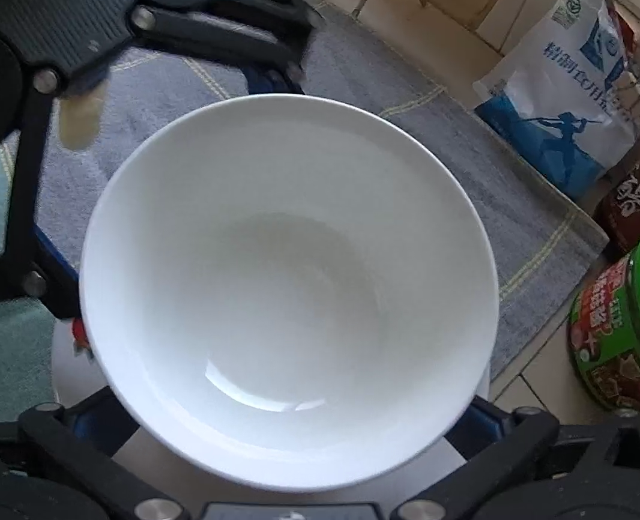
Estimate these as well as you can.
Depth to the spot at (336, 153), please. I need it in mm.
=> 132 mm
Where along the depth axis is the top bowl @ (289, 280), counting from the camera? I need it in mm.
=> 141 mm
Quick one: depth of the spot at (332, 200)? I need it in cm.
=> 14 cm
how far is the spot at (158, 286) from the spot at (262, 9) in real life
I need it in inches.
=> 4 in
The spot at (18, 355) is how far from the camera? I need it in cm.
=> 19 cm
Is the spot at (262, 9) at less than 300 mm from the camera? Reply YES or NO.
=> YES
